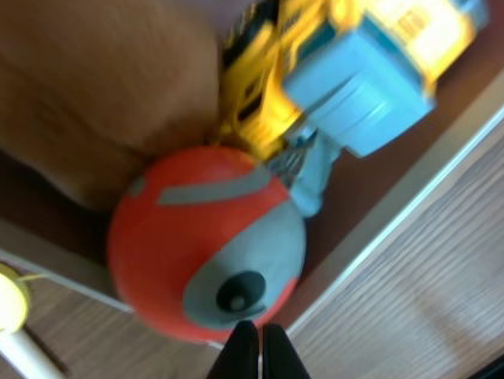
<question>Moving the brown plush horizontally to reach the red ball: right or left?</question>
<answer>right</answer>
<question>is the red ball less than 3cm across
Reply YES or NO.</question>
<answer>NO</answer>
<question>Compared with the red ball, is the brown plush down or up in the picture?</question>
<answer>up</answer>
